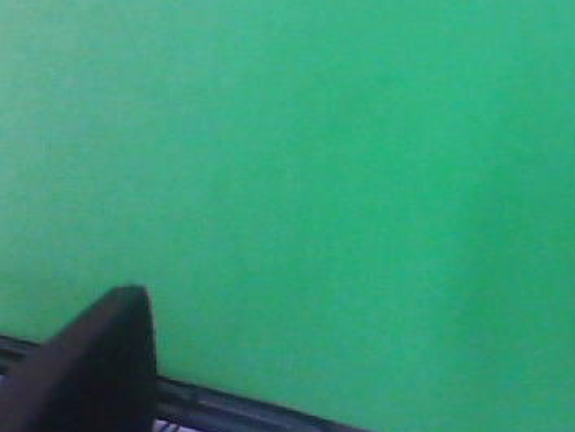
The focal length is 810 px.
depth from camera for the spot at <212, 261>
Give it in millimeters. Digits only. 336
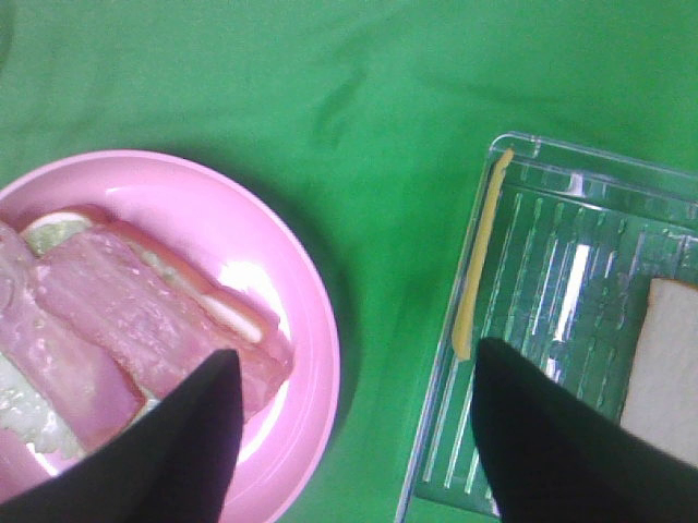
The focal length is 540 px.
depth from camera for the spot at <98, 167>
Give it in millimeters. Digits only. 276
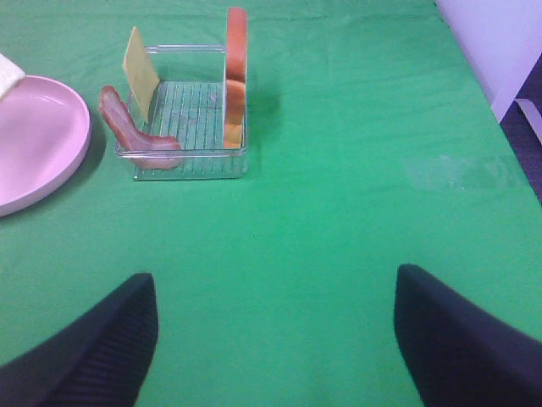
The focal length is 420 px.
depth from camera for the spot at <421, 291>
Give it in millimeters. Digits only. 102
